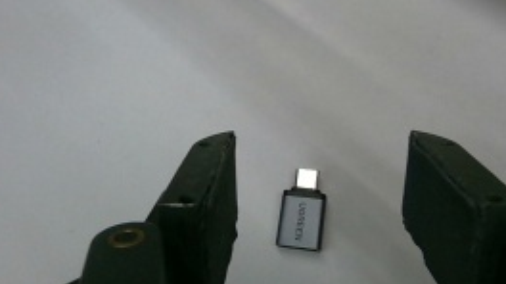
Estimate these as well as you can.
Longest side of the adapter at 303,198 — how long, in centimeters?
2.6 centimeters
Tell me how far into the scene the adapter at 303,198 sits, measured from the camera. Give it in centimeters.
13.4 centimeters
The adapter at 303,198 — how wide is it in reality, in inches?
0.5 inches
